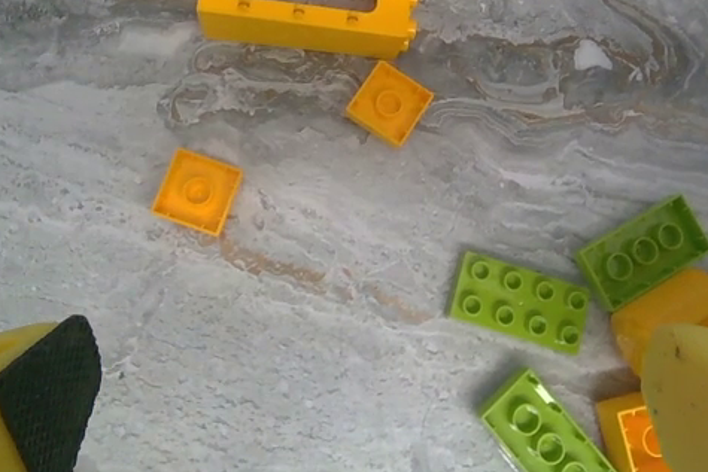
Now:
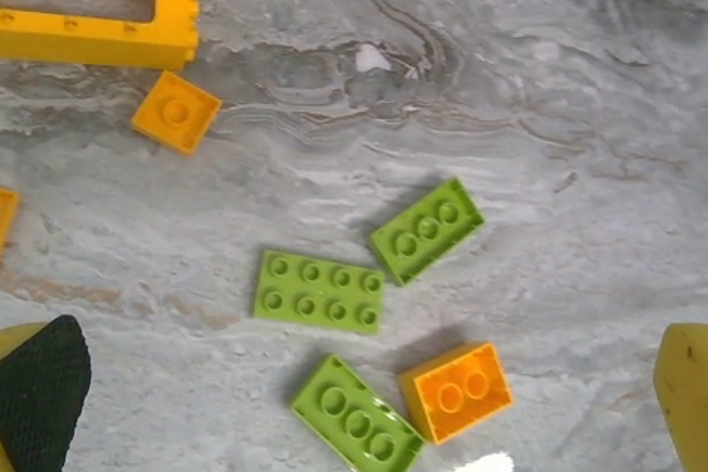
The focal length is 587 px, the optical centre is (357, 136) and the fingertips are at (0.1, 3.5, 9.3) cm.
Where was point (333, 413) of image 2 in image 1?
[524, 430]
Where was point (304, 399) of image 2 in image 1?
[495, 410]
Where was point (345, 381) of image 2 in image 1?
[538, 400]
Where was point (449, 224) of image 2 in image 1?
[669, 247]
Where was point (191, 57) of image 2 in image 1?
[405, 47]
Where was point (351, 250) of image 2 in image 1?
[554, 261]
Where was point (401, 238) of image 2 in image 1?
[613, 258]
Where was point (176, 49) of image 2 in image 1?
[395, 40]
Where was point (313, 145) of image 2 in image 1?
[522, 145]
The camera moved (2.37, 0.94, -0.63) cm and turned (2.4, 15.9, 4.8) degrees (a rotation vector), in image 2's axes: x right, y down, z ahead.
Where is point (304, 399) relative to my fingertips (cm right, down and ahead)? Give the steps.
Match in image 1: (495, 410)
Lens distortion: small
With the camera's turn undone = (495, 410) rotated by (-2.4, -15.9, -4.8) degrees = (354, 426)
Disparity in x = 354 - 304 = 50 px
Pixels from centre = 354 - 357 = -3 px
Depth = (focal length * move right - pixels from centre * move ahead) / disparity = (587 * 2.37 - (-3) * (-0.63)) / 50 = (1391.19 - 1.89) / 50 = 1389.3 / 50 = 27.8 cm
Right of the camera = (x - centre x) * depth / focal length = (304 - 357) * 27.8 / 587 = -2.5 cm
Down from the camera = (y - centre y) * depth / focal length = (399 - 136) * 27.8 / 587 = 12.5 cm
From the fingertips = (right, down, depth) - fingertips = (-2.5, 12.5, 27.8) - (0.1, 3.5, 9.3) = (-2.6, 9.0, 18.5) cm
If I closed now, would that point be between the fingertips? no
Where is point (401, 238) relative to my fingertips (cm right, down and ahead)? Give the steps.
Match in image 1: (613, 258)
Lens distortion: small
With the camera's turn undone = (613, 258) rotated by (-2.4, -15.9, -4.8) degrees = (447, 260)
Disparity in x = 447 - 401 = 46 px
Pixels from centre = 447 - 357 = 90 px
Depth = (focal length * move right - pixels from centre * move ahead) / disparity = (587 * 2.37 - 90 * (-0.63)) / 46 = (1391.19 - (-56.7)) / 46 = 1447.89 / 46 = 31.5 cm
Right of the camera = (x - centre x) * depth / focal length = (401 - 357) * 31.5 / 587 = 2.4 cm
Down from the camera = (y - centre y) * depth / focal length = (238 - 136) * 31.5 / 587 = 5.5 cm
From the fingertips = (right, down, depth) - fingertips = (2.4, 5.5, 31.5) - (0.1, 3.5, 9.3) = (2.3, 2.0, 22.2) cm
If I closed now, would that point be between the fingertips? no
